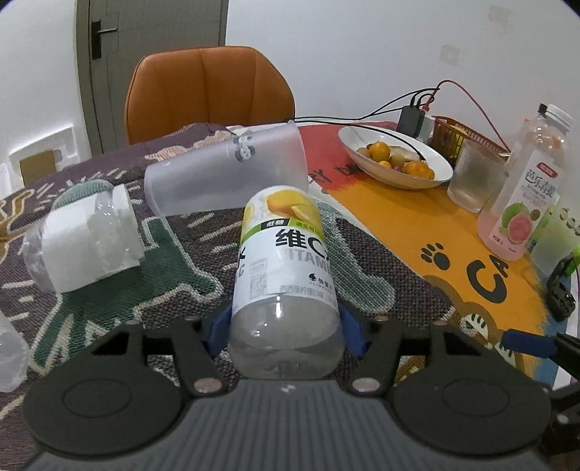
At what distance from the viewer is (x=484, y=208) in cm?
32.7

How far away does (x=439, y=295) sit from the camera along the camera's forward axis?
188mm

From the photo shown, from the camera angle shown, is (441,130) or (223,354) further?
(441,130)

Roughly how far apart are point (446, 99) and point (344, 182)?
481mm

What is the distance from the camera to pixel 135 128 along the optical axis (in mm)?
484

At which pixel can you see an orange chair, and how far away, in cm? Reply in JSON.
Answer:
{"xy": [206, 94], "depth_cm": 61.2}

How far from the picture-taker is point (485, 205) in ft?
1.081

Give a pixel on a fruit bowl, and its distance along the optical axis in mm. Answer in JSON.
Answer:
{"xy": [394, 159], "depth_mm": 384}

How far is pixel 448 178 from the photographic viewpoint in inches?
13.83

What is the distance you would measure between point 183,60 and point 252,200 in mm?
602

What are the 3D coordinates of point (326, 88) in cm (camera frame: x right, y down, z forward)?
(14.2, -56.0, 86.2)

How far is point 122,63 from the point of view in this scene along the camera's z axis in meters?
0.985

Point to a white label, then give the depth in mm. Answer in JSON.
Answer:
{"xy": [83, 242], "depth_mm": 154}

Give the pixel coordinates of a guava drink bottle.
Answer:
[525,195]

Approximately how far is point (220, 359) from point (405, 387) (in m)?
0.128

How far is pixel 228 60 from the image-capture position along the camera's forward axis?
0.597m

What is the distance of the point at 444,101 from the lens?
548mm

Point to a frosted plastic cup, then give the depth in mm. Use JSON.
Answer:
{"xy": [225, 178], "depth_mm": 231}

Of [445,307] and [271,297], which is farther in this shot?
[445,307]

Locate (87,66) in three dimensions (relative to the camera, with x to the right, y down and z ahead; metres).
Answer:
(-1.026, -0.900, 0.865)

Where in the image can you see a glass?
(475,178)

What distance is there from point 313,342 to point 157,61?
68.9cm

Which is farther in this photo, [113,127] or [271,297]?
[113,127]
